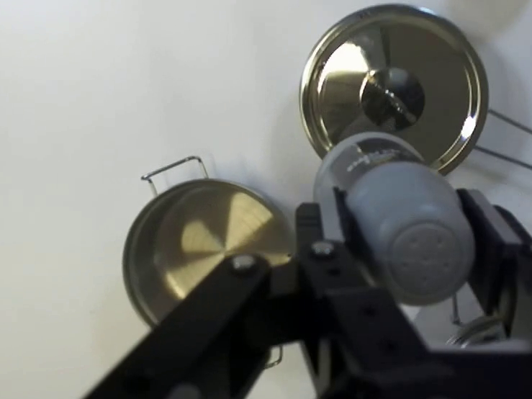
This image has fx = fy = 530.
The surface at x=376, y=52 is 0.024 m above the tabletop.
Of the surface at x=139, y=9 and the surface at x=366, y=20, the surface at x=139, y=9 is lower.
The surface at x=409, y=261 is 0.184 m above the tabletop.
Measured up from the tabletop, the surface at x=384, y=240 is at 0.182 m.
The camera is 0.318 m above the tabletop.
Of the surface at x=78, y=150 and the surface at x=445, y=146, the surface at x=78, y=150 is lower.
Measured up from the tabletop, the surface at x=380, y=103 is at 0.024 m.
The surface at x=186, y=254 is 0.023 m above the tabletop.
